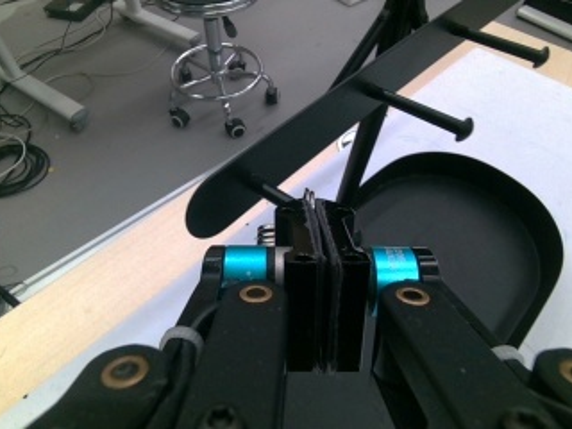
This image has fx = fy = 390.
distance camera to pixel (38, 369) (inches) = 11
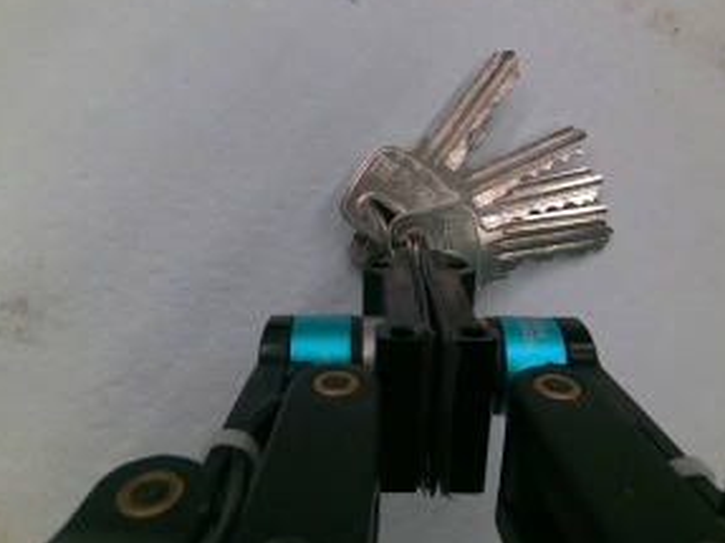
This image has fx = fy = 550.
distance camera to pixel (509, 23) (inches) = 5
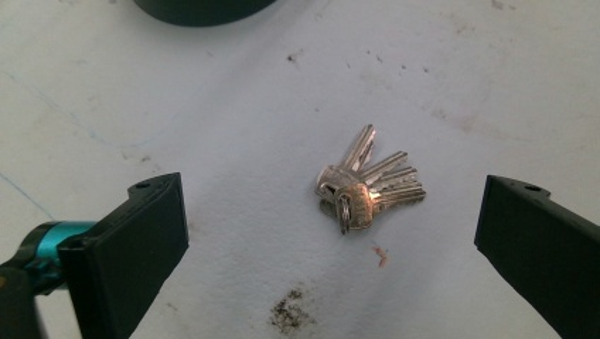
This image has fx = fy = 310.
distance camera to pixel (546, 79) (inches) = 7
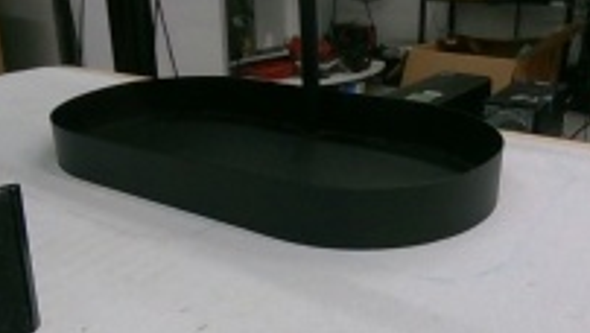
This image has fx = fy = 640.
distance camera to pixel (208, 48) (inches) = 85
